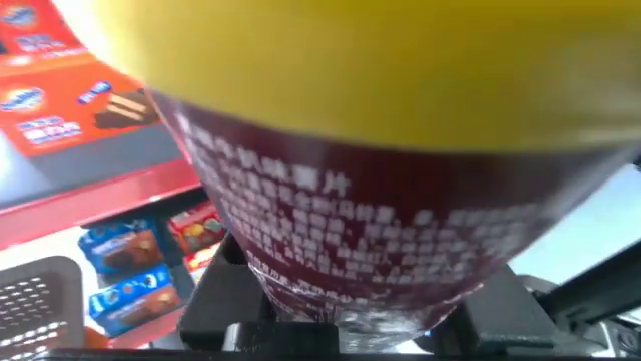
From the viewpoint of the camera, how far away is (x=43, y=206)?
0.309 meters

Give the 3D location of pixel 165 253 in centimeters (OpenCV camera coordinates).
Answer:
(-27.4, 11.7, 58.1)

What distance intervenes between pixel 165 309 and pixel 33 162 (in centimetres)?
30.8

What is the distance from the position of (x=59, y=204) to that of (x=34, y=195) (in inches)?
0.88

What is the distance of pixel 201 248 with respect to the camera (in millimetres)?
609

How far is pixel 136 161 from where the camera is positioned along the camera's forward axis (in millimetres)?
363

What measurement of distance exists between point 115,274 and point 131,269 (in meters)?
0.025

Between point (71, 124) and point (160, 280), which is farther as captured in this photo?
point (160, 280)

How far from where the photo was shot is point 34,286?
316mm

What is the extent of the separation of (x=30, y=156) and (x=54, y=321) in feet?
0.543

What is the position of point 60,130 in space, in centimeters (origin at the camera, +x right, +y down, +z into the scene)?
(-26.7, -5.8, 33.3)

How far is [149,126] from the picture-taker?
1.301ft

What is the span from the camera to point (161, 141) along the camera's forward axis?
38.9 centimetres

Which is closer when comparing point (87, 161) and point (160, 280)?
point (87, 161)

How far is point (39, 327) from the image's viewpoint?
317 millimetres

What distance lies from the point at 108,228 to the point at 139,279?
0.101 metres

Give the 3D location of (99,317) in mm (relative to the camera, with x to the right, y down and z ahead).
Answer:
(-319, 188, 471)

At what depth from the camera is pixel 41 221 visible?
0.313m

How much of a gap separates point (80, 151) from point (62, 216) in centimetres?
7.4

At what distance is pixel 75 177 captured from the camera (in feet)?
1.093
